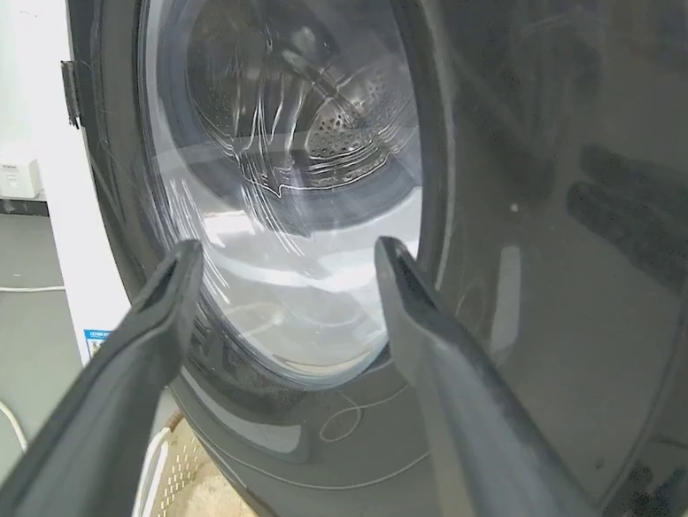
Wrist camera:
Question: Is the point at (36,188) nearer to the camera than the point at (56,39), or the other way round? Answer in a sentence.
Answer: That would be the point at (56,39).

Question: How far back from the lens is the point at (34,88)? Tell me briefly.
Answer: Approximately 0.387 m.

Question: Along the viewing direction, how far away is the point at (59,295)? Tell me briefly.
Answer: Depth: 0.812 m.

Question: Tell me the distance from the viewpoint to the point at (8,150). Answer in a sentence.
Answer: That's 0.949 m.

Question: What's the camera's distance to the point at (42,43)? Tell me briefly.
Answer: About 0.368 m from the camera.

